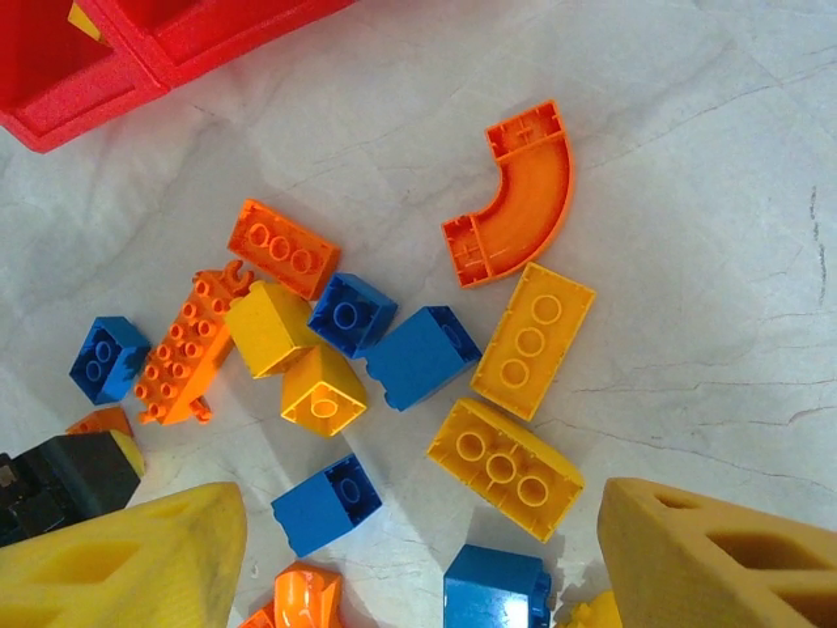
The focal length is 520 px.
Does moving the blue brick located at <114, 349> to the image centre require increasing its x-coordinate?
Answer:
yes
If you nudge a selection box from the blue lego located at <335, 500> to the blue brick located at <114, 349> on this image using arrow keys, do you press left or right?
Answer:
left
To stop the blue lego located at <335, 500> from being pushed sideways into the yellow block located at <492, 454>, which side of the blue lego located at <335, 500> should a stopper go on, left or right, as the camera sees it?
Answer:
right
